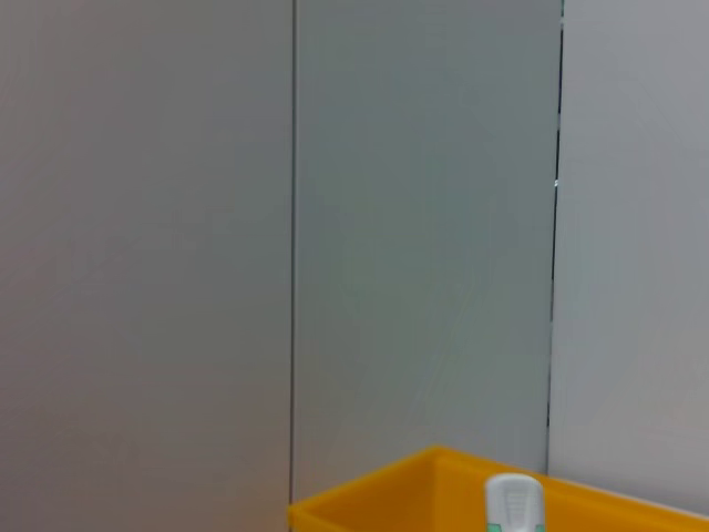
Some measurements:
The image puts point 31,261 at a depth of 0.307 m.
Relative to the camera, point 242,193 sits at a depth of 0.398 m.
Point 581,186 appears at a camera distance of 0.726 m.
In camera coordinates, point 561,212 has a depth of 0.740 m.
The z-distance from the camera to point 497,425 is 0.661 m.
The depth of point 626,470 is 0.708 m.
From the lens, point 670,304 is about 0.676 m away.
